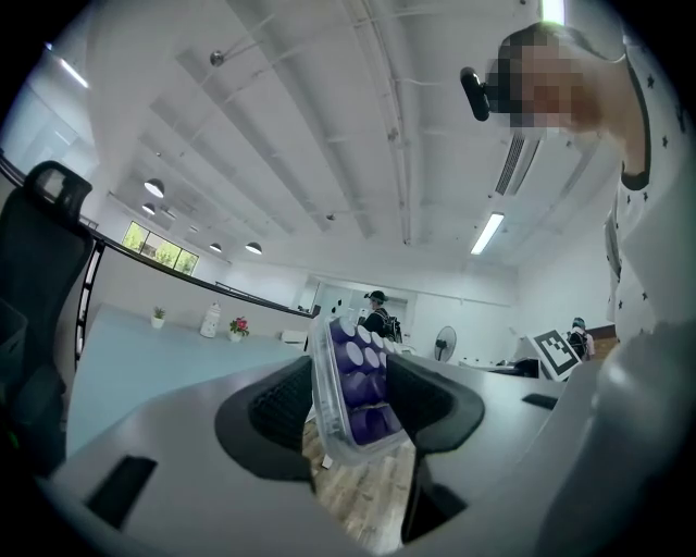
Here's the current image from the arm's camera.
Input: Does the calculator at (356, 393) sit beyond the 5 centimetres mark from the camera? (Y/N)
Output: Y
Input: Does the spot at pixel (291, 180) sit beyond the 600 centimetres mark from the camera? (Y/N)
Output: N
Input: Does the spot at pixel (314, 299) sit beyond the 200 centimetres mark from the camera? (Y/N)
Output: Y
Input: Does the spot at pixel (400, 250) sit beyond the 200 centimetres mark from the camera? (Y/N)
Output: Y
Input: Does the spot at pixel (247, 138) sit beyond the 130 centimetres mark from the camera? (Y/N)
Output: Y
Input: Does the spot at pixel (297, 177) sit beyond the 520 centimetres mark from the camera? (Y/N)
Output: N
